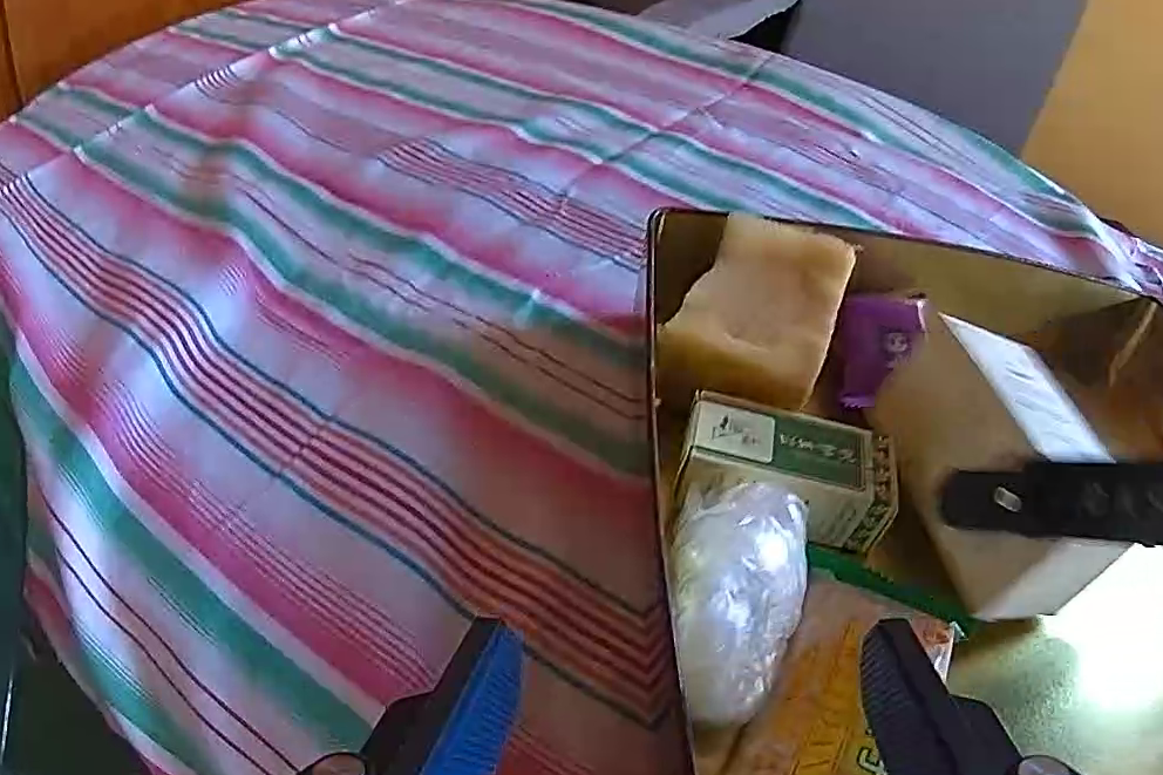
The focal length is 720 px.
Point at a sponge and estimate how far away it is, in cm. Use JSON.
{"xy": [754, 326], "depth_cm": 25.0}
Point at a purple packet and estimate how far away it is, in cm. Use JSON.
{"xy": [878, 332], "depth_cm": 28.5}
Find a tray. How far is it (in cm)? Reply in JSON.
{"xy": [1146, 686], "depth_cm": 23.0}
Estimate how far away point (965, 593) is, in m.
0.215
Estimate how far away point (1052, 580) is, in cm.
20.8
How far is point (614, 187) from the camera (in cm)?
37.4
